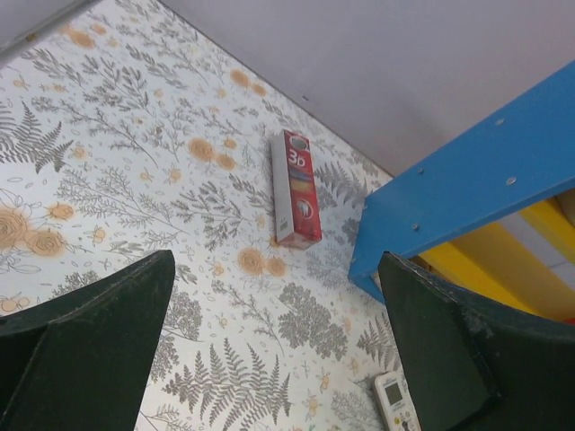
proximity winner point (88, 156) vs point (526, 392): point (526, 392)
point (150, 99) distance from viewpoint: 20.2 in
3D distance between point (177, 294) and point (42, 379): 13.9 in
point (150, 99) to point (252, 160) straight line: 6.9 in
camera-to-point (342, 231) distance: 24.3 in
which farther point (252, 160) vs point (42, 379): point (252, 160)
